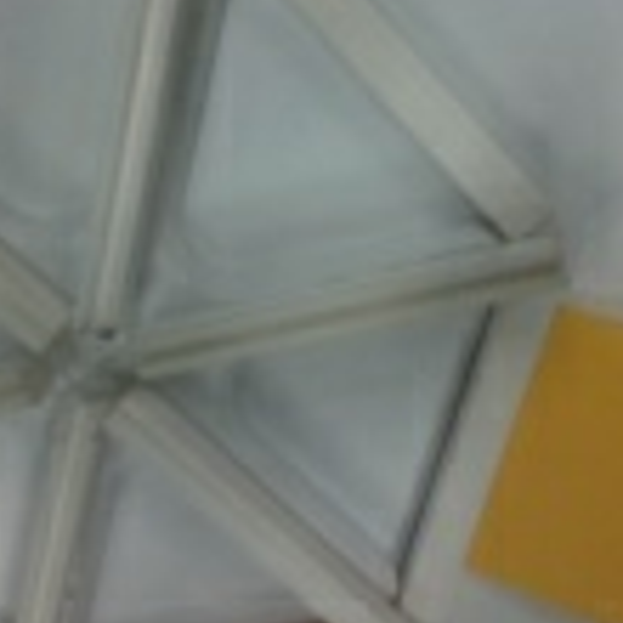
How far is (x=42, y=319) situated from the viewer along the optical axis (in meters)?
0.16

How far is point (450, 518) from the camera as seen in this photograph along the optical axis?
181 mm

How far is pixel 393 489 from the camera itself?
0.19 m

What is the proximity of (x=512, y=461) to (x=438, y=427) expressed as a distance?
17 mm

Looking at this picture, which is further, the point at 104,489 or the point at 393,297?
the point at 104,489

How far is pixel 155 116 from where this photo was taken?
0.497ft

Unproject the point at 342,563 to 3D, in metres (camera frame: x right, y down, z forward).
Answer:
(0.007, 0.054, 0.181)

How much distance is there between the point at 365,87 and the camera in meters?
0.16

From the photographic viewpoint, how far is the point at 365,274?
0.567 ft

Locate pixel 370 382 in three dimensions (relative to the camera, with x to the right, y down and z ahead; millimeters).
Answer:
(13, 15, 182)

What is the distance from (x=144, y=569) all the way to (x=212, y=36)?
4.63 inches

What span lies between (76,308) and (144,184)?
0.094ft

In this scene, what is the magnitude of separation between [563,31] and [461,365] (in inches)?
2.65

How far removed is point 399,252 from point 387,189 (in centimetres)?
1.3

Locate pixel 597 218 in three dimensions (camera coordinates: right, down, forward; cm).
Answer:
(5.6, -1.8, 16.8)

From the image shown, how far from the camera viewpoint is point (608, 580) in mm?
184

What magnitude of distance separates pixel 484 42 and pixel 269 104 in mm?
42

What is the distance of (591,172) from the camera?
0.545 feet

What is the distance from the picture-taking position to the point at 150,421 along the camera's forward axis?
0.17m
